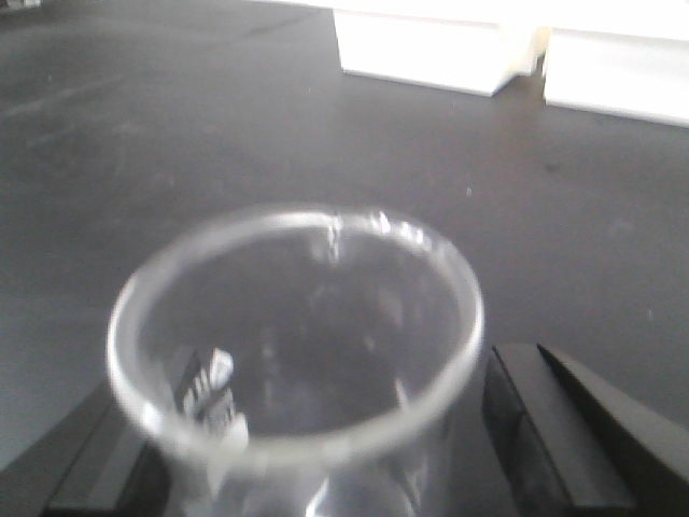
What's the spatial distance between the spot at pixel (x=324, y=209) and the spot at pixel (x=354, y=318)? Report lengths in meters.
0.119 m.
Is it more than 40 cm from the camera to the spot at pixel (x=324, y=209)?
No.
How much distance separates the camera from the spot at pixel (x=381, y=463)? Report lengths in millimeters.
112 mm.
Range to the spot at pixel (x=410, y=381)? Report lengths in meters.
0.147 m.
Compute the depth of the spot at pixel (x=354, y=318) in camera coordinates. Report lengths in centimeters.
14.3 cm.
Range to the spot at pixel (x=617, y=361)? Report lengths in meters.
0.172 m.
